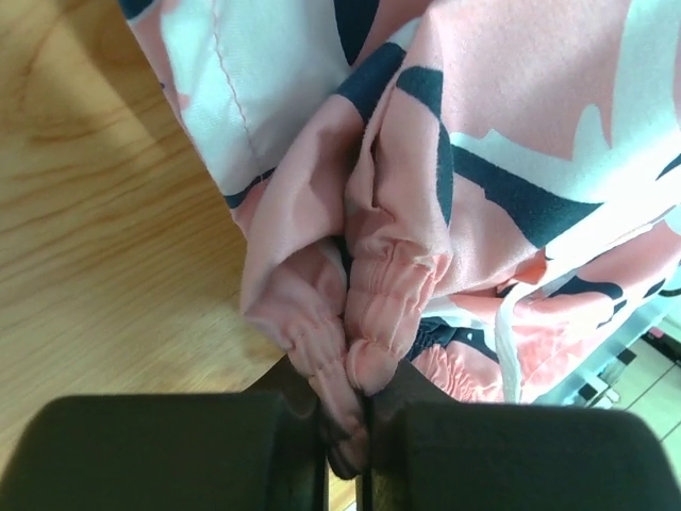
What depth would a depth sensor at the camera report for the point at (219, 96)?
3.1 in.

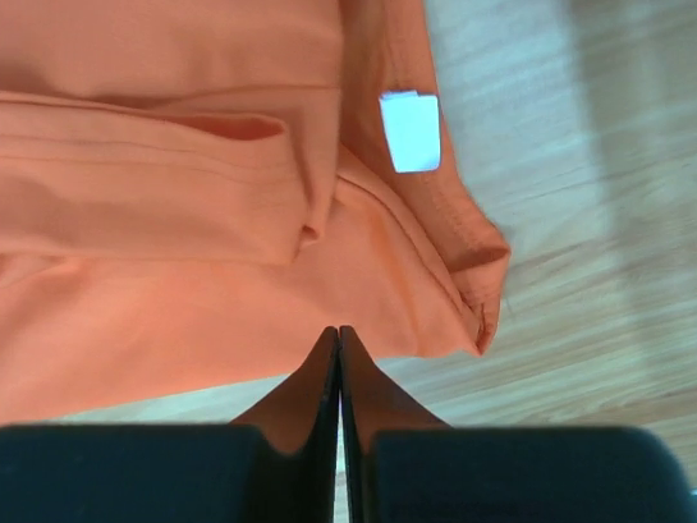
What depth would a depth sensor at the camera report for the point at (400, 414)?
3.3 in.

